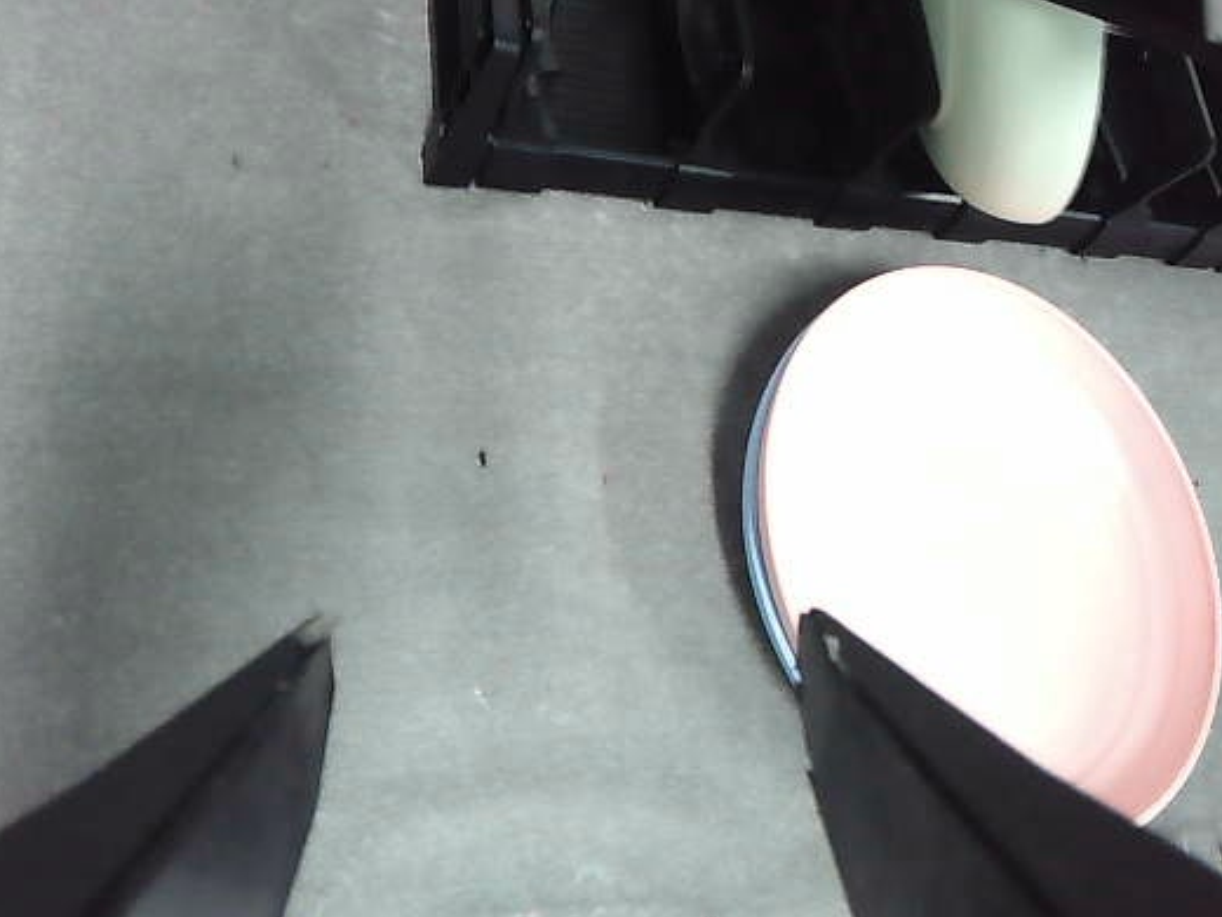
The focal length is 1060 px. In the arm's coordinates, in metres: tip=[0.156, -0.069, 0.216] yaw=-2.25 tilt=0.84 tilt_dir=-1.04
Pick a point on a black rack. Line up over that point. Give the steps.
Black rack: at (668, 62)
Going straight down, the gripper lands at: (315, 773)
Error right in the picture: about 0.104 m
Error up in the picture: about 0.250 m
Picture right, in the arm's axes = (cos(yaw), sin(yaw)) = (cos(-2.25), sin(-2.25)) = (-0.628, -0.778)
Picture up, in the arm's axes = (-sin(yaw), cos(yaw)) = (0.778, -0.628)
Move = error right * picture right + error up * picture up = 0.104 * (-0.628, -0.778) + 0.250 * (0.778, -0.628) = (0.129, -0.238) m
Goal = tip + move = (0.156, -0.069) + (0.129, -0.238) = (0.285, -0.307) m
Length of the move = sqrt(0.129^2 + (-0.238)^2) = 0.271 m
Already lined up (within 0.02 m)? 0.271 >= 0.02, so no
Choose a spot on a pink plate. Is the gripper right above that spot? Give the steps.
Pink plate: at (976, 490)
Going straight down, the gripper lands at: (315, 773)
Error right in the picture: about 0.237 m
Error up in the picture: about 0.104 m
Picture right, in the arm's axes = (cos(yaw), sin(yaw)) = (cos(-2.25), sin(-2.25)) = (-0.628, -0.778)
Picture up, in the arm's axes = (-sin(yaw), cos(yaw)) = (0.778, -0.628)
Move = error right * picture right + error up * picture up = 0.237 * (-0.628, -0.778) + 0.104 * (0.778, -0.628) = (-0.068, -0.250) m
Goal = tip + move = (0.156, -0.069) + (-0.068, -0.250) = (0.088, -0.319) m
Length of the move = sqrt((-0.068)^2 + (-0.250)^2) = 0.259 m
Lined up (within 0.02 m)? 0.259 >= 0.02, so no
